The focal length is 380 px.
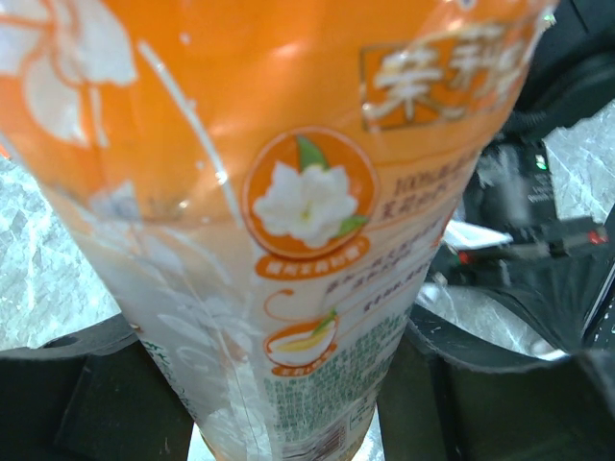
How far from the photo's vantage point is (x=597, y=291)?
1.112 feet

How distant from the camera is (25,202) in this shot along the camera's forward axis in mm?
349

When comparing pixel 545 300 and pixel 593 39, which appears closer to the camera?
pixel 593 39

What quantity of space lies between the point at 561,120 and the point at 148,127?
219 mm

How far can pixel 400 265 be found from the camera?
0.064 m

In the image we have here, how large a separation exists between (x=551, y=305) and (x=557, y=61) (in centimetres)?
16.3

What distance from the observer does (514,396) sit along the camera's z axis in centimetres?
4.9

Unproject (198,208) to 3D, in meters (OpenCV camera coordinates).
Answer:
(-0.013, -0.003, 0.047)

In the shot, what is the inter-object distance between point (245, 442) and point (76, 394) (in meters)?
0.047

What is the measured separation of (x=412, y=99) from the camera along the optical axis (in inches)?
1.79

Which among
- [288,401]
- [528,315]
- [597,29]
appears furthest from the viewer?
[528,315]

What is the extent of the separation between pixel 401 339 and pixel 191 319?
0.170 feet

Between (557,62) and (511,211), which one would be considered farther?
(511,211)

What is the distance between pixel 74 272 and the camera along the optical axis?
1.079 ft

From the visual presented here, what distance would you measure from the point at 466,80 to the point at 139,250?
0.049 metres

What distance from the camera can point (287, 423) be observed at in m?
0.084

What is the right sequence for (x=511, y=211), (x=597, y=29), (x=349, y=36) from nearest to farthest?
(x=349, y=36)
(x=597, y=29)
(x=511, y=211)

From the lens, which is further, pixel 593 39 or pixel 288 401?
pixel 593 39

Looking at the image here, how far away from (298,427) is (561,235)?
216mm

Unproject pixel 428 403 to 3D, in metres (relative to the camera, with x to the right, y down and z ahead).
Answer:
(0.025, 0.035, 0.076)

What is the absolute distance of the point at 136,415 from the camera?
0.085 metres

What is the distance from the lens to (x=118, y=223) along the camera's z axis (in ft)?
0.165

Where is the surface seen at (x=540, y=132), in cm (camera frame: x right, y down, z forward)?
(13.0, -5.6, 20.7)
